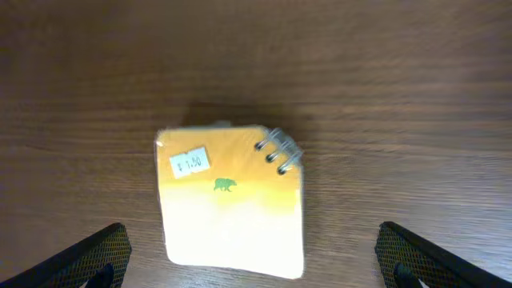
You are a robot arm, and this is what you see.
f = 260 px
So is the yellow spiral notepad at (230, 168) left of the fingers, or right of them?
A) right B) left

B

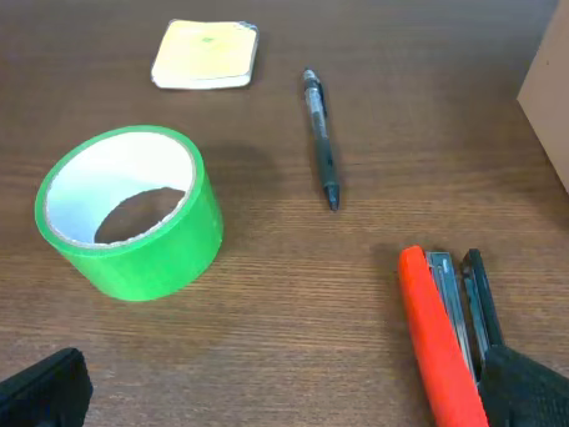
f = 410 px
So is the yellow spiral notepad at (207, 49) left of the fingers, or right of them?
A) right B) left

B

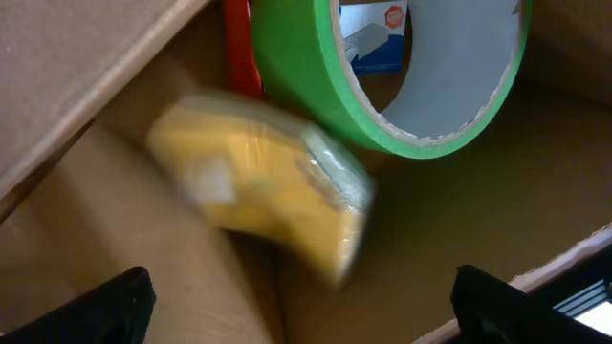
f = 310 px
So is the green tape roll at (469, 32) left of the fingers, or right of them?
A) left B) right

B

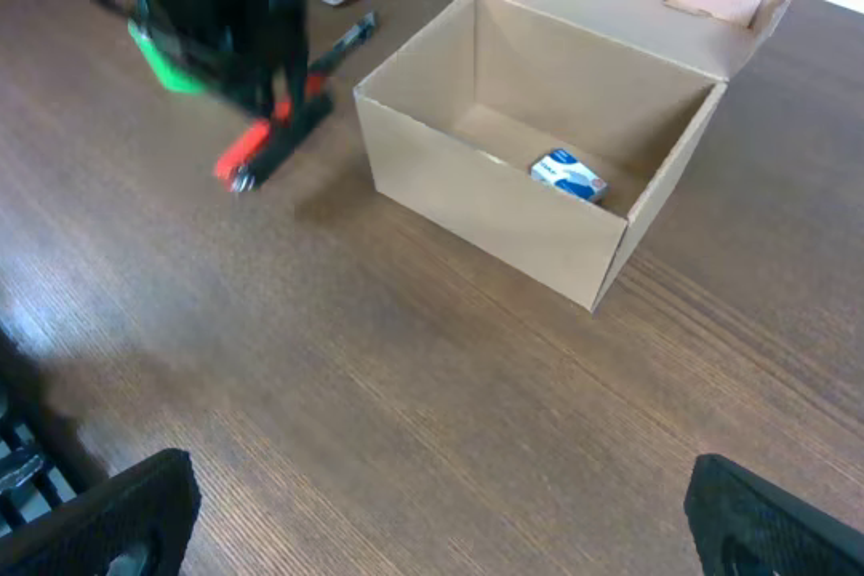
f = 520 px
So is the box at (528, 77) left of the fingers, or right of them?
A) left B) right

B

